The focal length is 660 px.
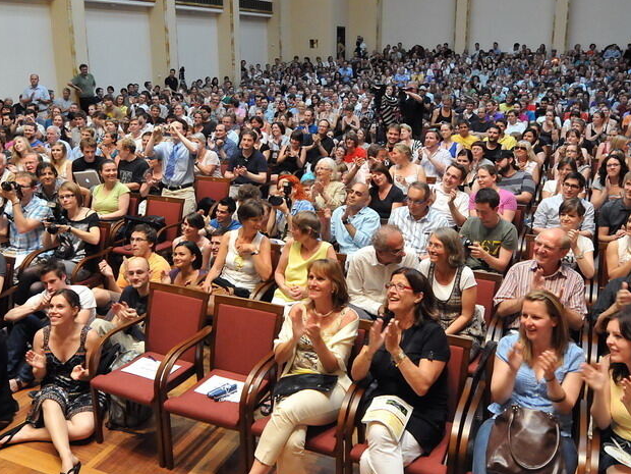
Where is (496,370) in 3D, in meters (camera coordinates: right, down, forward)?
(0.76, 0.56, 2.75)

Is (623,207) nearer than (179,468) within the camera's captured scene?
No

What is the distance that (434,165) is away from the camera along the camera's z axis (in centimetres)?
703

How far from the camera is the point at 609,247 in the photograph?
4137 millimetres

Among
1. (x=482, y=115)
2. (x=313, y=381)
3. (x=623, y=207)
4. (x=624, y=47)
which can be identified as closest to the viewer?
(x=313, y=381)

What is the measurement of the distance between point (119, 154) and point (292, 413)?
4939mm

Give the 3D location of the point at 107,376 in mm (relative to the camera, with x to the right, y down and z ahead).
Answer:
(-1121, 752, 3545)

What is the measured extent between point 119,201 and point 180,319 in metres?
2.39

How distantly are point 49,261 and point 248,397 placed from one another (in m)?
1.71

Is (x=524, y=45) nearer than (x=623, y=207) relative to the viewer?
No

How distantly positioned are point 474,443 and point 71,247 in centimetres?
363

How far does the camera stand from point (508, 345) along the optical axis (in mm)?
2801

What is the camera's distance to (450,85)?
52.6 ft

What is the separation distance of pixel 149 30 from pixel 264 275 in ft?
46.6

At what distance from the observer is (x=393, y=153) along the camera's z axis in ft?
20.2

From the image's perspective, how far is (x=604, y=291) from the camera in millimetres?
3647

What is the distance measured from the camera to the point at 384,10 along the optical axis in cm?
2353

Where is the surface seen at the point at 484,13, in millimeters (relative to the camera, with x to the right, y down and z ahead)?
(5721, -7516, 22273)

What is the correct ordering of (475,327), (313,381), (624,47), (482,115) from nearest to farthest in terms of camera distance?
(313,381)
(475,327)
(482,115)
(624,47)

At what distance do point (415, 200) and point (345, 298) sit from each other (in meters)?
1.52

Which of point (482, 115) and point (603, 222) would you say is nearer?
point (603, 222)

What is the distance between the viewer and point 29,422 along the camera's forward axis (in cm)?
360

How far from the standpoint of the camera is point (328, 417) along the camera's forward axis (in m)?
2.97
